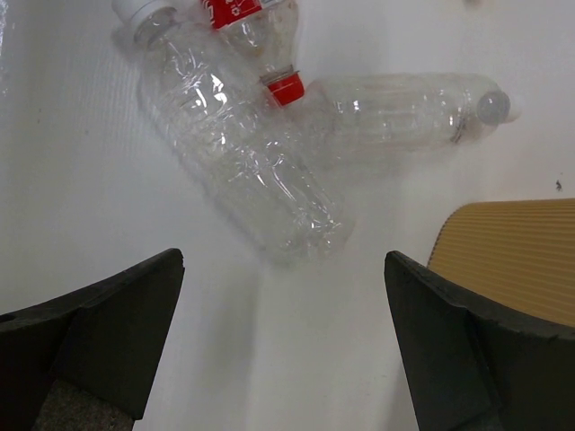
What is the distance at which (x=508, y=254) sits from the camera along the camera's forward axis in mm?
274

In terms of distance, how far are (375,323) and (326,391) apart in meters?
0.075

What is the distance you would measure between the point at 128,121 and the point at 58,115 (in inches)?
1.66

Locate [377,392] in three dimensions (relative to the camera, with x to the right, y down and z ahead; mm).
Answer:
(79, 173, 337)

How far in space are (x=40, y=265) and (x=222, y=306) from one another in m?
0.126

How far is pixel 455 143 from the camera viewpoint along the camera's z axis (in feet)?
1.159

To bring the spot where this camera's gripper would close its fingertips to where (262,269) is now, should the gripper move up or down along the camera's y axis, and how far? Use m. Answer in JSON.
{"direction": "down", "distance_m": 0.027}

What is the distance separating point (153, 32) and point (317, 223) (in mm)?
189

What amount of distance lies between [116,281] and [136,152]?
0.549 ft

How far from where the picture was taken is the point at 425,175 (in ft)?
1.122

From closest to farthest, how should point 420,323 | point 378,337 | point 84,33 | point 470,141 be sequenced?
point 420,323, point 84,33, point 378,337, point 470,141

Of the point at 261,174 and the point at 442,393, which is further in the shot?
the point at 261,174

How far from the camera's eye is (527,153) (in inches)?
15.47

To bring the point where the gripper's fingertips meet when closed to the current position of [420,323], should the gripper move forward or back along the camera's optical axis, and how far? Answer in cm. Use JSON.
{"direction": "back", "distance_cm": 4.4}

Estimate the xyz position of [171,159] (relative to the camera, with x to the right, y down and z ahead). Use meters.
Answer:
(-0.091, -0.039, 0.257)

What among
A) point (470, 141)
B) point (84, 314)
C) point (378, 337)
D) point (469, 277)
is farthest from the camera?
point (470, 141)

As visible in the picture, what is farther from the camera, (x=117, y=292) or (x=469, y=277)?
(x=469, y=277)

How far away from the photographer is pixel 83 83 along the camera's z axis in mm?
233

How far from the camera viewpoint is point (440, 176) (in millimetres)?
349

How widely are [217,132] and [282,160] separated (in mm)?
55

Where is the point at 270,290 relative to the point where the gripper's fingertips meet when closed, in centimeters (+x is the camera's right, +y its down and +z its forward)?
(-1.4, 4.5, 14.2)

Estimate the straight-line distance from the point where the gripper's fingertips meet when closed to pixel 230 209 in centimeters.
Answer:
13.5

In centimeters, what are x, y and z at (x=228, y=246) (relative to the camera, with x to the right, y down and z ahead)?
(-5.2, 2.6, 27.6)

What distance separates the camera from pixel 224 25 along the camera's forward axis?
237 mm

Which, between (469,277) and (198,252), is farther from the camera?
(469,277)

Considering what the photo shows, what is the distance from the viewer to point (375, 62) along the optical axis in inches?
12.36

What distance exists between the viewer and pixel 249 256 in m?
0.282
